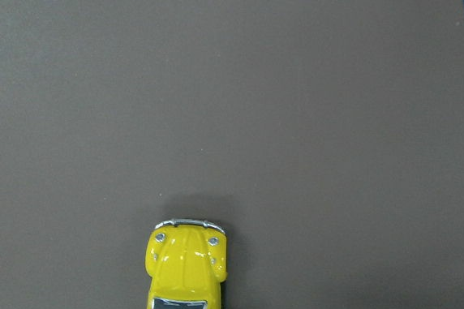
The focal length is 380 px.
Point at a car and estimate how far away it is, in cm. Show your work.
Location: (186, 251)
Edge pixels: (147, 271), (225, 271)
Size in the image = 225 - 147 = 78 px
Actual size ≈ 4.7 cm
Distance from the camera = focal length · actual size / size in the image = 380 · 4.7 / 78 = 22.9 cm
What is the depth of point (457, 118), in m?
0.237
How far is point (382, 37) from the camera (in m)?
0.231
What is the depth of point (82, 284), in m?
0.245
